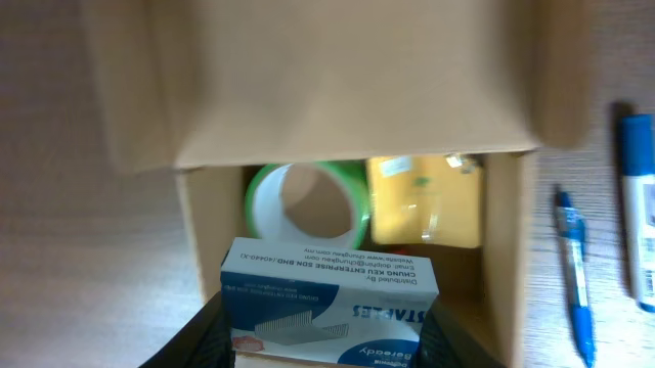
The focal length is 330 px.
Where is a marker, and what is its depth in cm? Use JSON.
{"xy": [636, 129], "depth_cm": 20.6}
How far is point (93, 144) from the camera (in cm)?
34.1
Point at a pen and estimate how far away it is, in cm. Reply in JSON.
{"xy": [569, 219], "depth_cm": 23.4}
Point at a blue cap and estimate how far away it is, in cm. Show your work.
Pixel: (638, 158)
Opposite edges: (634, 116), (639, 175)
Apparent span = sqrt((639 - 634)^2 + (175 - 116)^2) = 59 px
Physical span: about 3.8 cm
Depth = focal length * physical span / apparent span = 330 * 3.8 / 59 = 21.3 cm
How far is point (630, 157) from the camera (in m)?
0.212
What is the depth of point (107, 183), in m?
0.348
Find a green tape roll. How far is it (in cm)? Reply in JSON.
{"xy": [271, 226], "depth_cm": 26.6}
